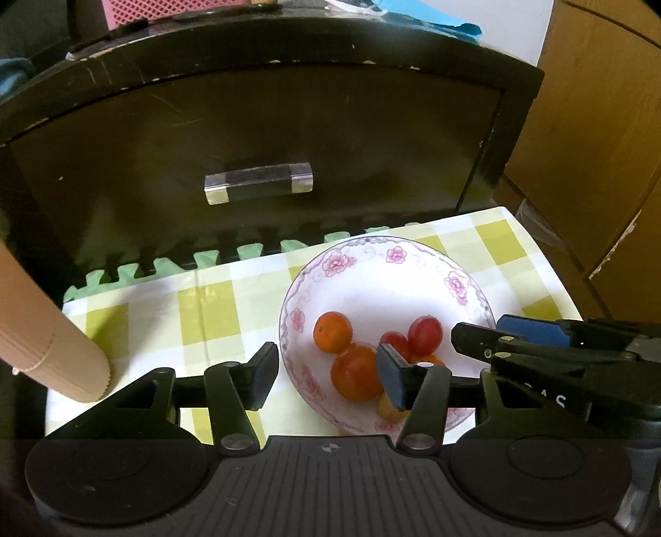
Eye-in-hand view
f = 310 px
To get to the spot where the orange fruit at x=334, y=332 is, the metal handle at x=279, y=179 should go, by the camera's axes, 45 millimeters to the right, 122 millimeters down and 4 millimeters back.
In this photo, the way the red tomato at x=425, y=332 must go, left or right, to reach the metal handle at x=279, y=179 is left.
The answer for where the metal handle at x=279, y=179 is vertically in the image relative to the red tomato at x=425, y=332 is up.
